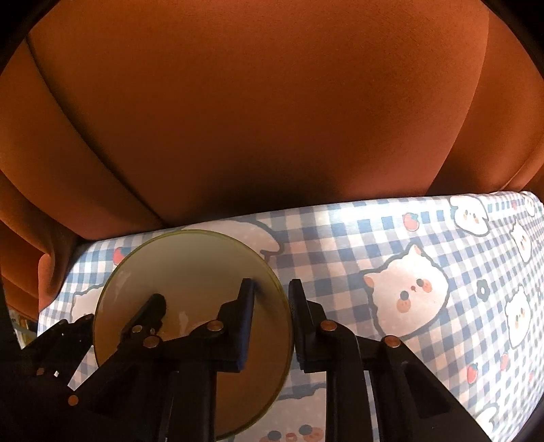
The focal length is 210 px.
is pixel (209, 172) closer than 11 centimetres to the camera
no

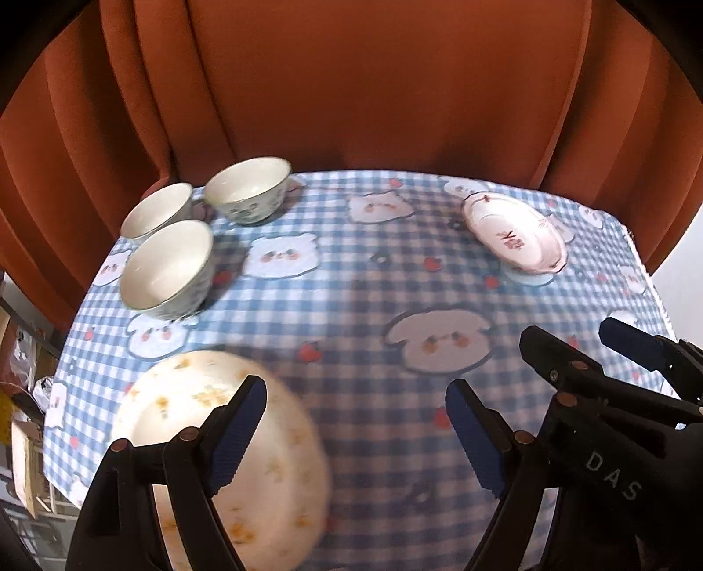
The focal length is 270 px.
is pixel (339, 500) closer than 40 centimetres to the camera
yes

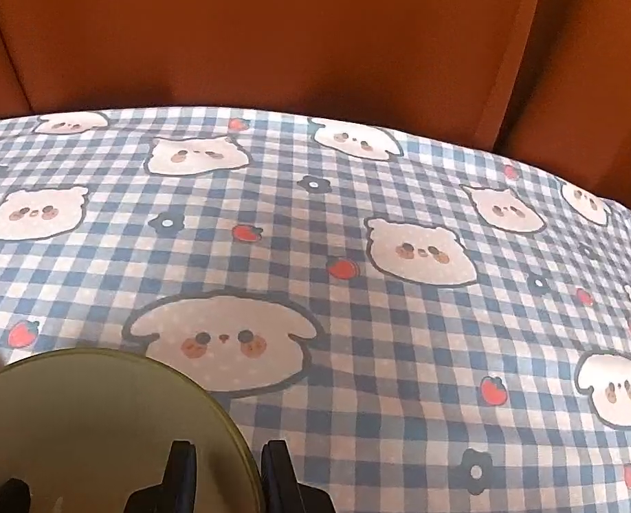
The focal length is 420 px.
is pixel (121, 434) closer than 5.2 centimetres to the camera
no

